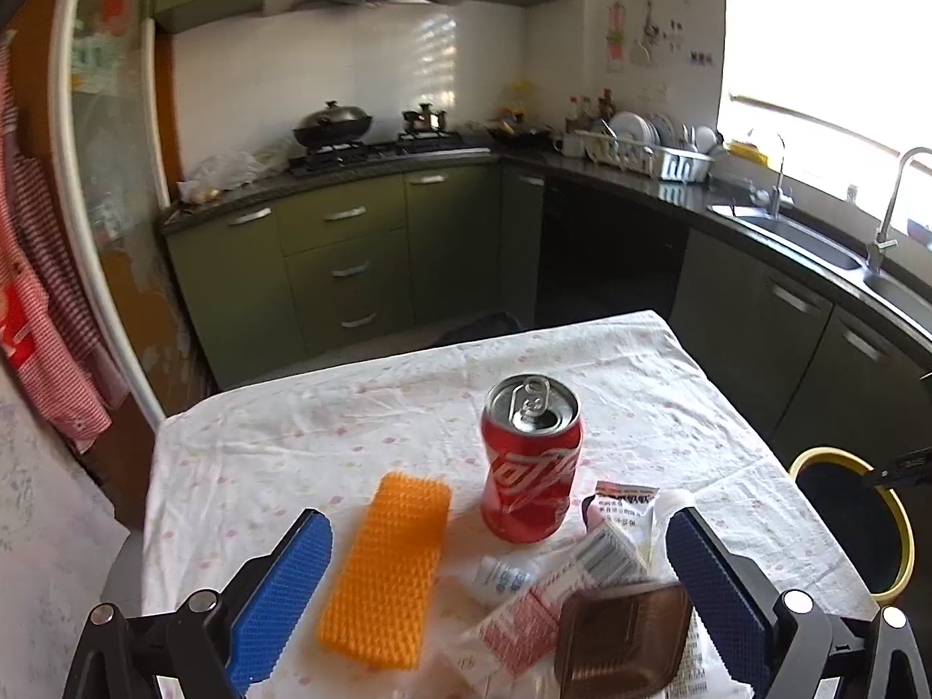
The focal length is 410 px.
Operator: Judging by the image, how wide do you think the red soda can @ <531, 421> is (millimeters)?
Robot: 52 millimeters.
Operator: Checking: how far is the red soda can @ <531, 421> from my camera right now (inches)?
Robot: 9.1 inches.
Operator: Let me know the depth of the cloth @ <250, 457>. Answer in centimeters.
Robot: 33.2 centimeters.
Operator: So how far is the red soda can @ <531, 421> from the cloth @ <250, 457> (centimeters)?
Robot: 27.0 centimeters.
